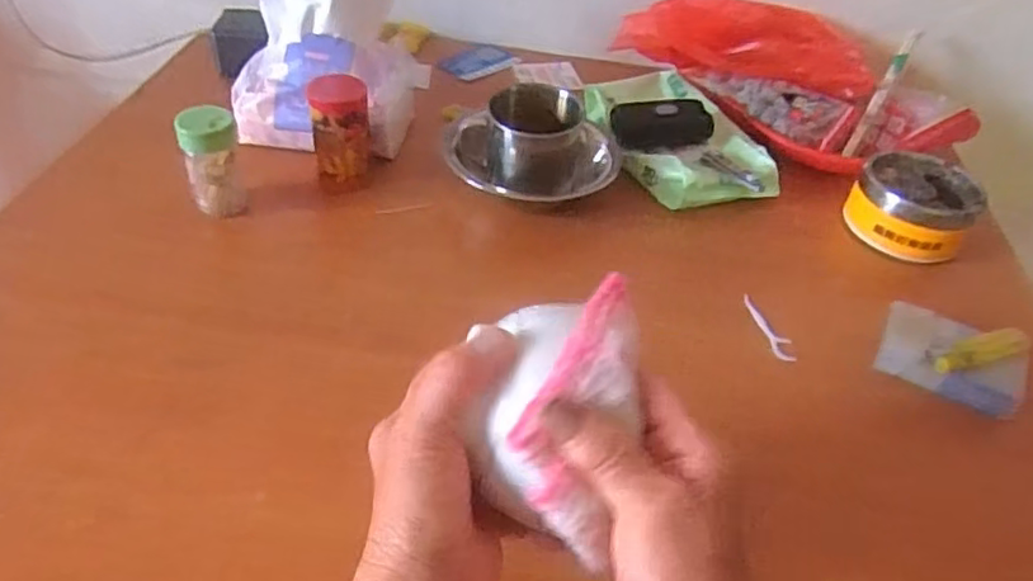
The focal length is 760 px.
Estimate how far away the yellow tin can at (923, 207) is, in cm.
67.2
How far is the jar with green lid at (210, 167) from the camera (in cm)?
60.2
